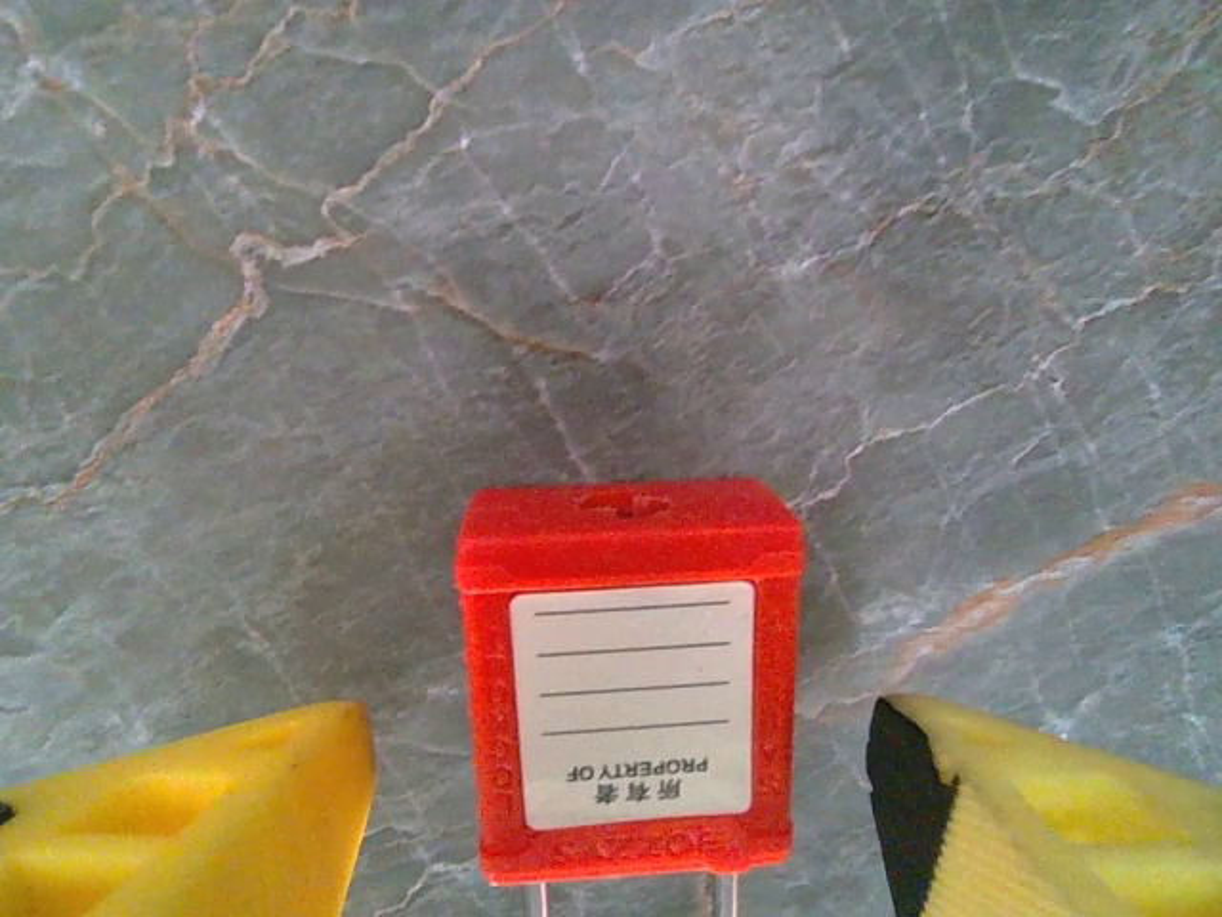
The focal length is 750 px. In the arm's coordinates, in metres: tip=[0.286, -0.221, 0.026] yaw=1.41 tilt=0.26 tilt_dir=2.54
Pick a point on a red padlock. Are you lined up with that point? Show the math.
Red padlock: pixel (631, 679)
Spot straight below the gripper: (611, 738)
Error right in the image ≈ 0.001 m
Error up in the image ≈ 0.011 m
Image right, in the arm's axes = (cos(yaw), sin(yaw)) = (cos(1.41), sin(1.41)) = (0.160, 0.987)
Image up, in the arm's axes = (-sin(yaw), cos(yaw)) = (-0.987, 0.160)
Move = error right × image right + error up × image up = 0.001 × (0.160, 0.987) + 0.011 × (-0.987, 0.160) = (-0.011, 0.003) m
Goal = tip + move = (0.286, -0.221) + (-0.011, 0.003) = (0.275, -0.218) m
Distance to move = √((-0.011)² + 0.003²) = 0.011 m
Lined up (within 0.02 m)? 0.011 < 0.02, so yes
